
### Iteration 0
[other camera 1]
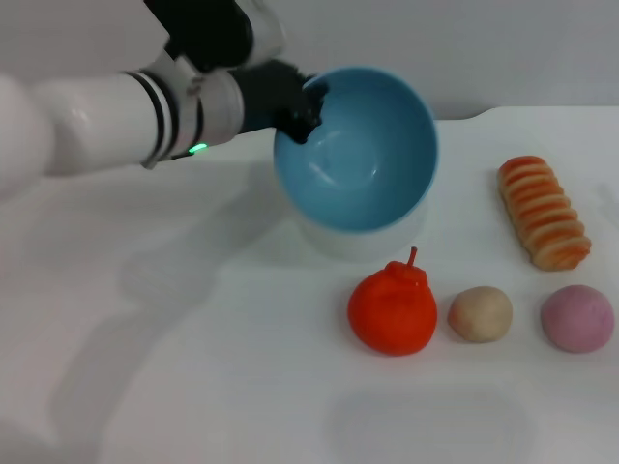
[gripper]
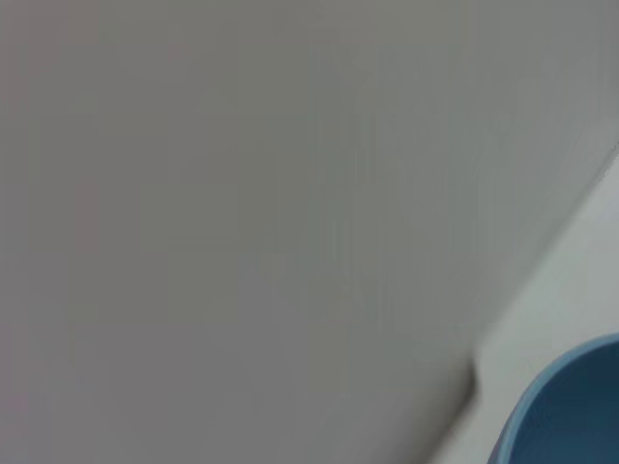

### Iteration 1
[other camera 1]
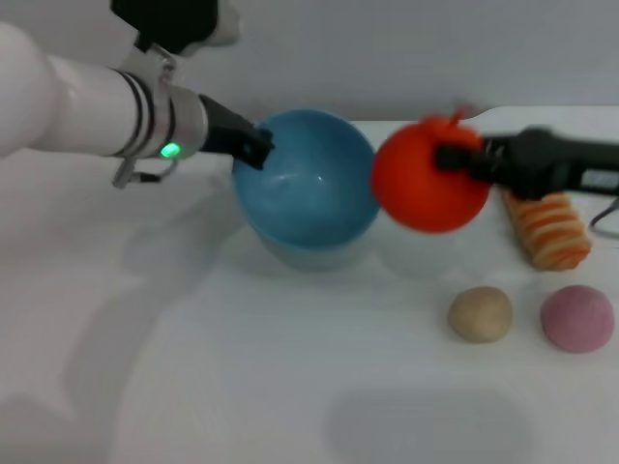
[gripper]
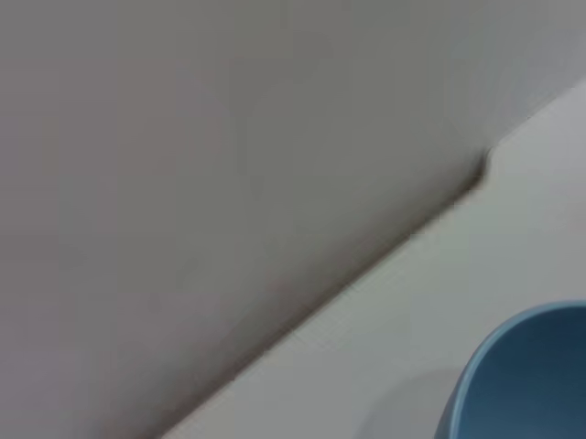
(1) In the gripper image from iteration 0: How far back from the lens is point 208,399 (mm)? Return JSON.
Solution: {"estimate_mm": 318}
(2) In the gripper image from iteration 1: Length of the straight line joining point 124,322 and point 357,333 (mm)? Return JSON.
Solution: {"estimate_mm": 144}
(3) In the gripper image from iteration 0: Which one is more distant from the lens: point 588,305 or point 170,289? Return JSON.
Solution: {"estimate": "point 588,305"}
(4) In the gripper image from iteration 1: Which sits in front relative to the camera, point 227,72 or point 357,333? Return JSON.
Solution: {"estimate": "point 227,72"}
